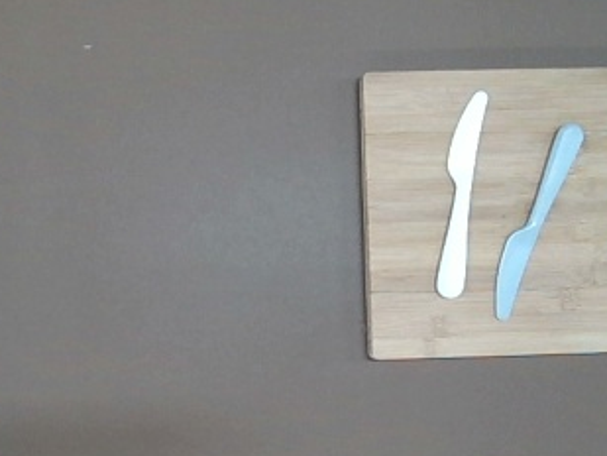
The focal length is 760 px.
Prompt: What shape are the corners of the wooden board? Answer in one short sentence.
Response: The board's visible corners are slightly rounded.

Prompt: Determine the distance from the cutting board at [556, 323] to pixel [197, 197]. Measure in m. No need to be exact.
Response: Roughly 0.32m.

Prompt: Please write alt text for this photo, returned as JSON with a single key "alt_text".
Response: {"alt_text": "Two knives, one white and one light blue, on a light wooden board set on a grayish-brown surface"}

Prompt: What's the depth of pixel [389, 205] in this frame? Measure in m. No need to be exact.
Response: Roughly 0.64m.

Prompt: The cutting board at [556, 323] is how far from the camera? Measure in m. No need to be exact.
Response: Roughly 0.65m.

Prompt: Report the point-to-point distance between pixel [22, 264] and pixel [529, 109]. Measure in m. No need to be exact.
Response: Roughly 0.44m.

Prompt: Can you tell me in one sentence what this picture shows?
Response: A white knife and a light blue knife lie on a wooden board, which rests on a plain grayish-brown surface.

